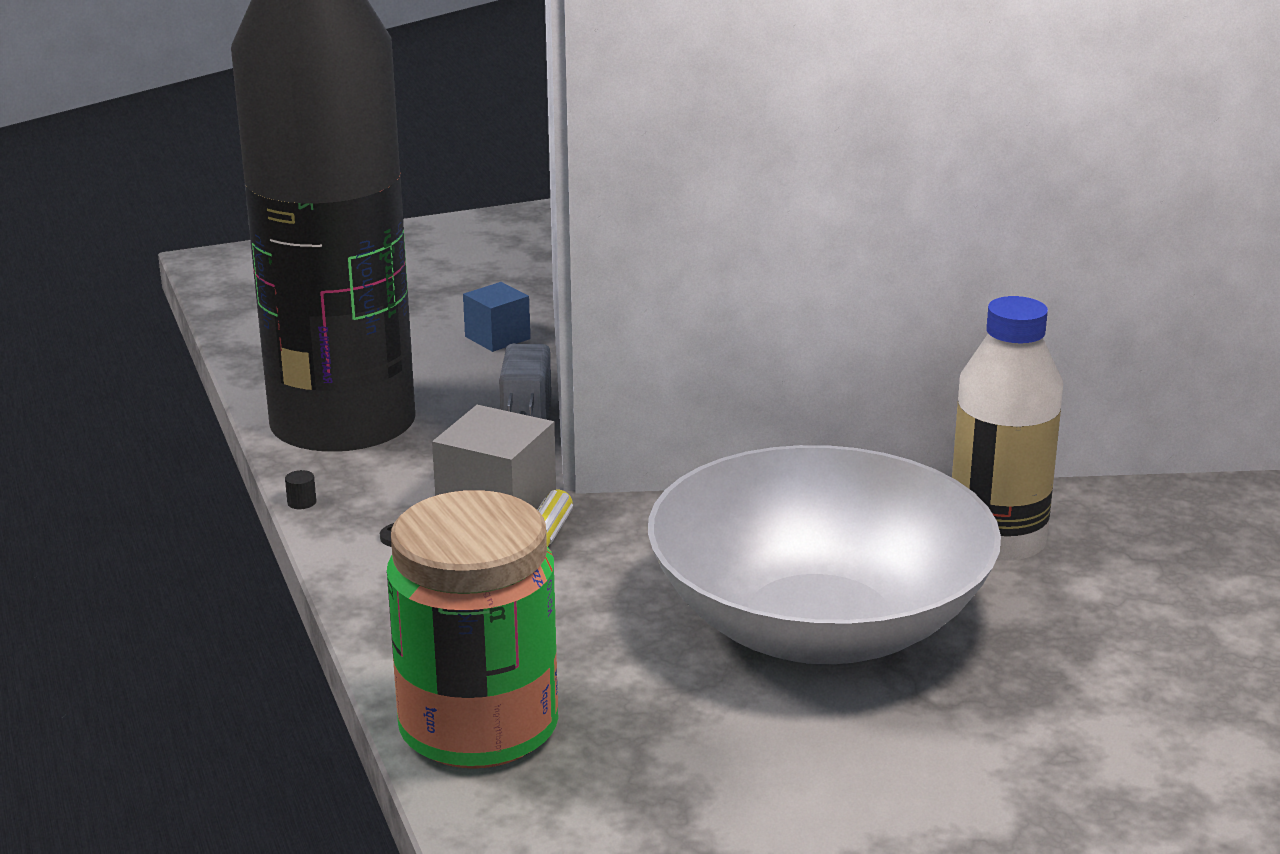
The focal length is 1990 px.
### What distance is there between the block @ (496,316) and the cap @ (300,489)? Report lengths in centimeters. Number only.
22.8

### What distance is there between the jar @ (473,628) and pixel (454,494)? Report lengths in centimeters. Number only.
7.3

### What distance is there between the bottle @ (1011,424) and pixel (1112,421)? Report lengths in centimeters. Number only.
12.9

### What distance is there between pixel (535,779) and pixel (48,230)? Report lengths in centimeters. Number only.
251.0

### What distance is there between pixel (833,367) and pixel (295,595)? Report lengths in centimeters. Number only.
31.7

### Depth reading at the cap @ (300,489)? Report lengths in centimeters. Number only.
110.1

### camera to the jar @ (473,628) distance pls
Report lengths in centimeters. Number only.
85.6

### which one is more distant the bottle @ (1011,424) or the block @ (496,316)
block

